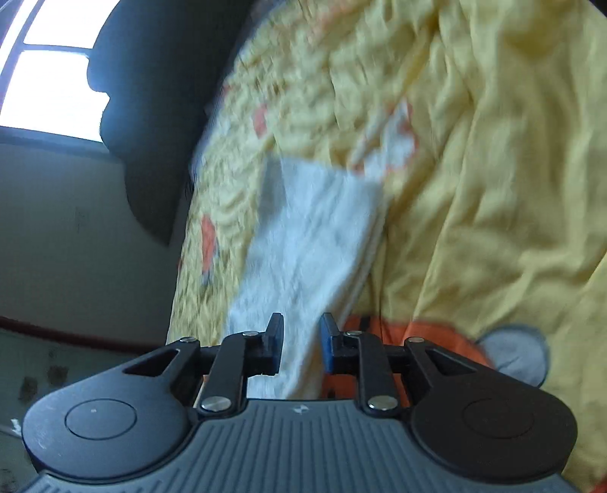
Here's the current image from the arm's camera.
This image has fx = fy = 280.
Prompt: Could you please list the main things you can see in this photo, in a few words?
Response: Gripper, folded cloth, patterned bedspread, headboard, window, wall

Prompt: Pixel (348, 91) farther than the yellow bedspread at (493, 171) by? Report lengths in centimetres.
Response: 11 cm behind.

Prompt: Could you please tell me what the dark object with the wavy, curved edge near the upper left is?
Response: Probably a bed's headboard

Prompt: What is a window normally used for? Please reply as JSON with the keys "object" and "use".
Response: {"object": "window", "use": "letting in light and air"}

